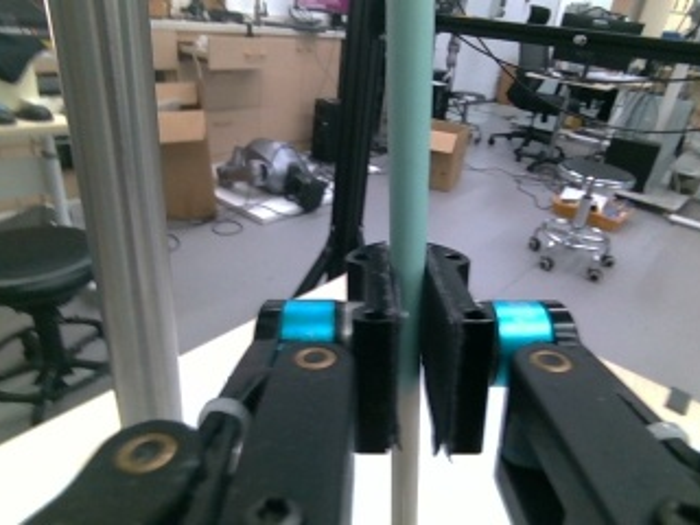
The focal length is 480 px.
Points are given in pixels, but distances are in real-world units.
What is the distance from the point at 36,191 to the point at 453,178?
221.3 cm

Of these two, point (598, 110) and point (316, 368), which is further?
point (598, 110)

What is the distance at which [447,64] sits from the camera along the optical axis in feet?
11.546

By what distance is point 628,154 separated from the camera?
9.800ft

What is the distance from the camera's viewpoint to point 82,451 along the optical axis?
0.411 m

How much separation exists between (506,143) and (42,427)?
14.137ft

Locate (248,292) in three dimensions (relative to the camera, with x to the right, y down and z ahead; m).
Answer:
(-0.383, 0.112, 1.806)

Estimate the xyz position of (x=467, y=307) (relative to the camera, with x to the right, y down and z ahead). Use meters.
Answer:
(0.020, 0.008, 0.080)

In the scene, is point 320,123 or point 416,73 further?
point 320,123

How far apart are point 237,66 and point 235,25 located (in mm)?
266

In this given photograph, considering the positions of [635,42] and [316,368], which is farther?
[635,42]

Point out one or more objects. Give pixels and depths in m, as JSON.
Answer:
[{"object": "pole", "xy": [119, 206], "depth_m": 0.117}, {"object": "handle", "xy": [410, 165], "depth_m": 0.086}]

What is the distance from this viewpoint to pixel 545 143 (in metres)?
3.865

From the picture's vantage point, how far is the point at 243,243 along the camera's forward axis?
2.141 meters

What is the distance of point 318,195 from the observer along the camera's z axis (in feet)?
8.018

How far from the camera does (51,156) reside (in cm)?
165.6

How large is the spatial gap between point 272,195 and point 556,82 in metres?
2.194

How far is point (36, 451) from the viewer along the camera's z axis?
41.1cm
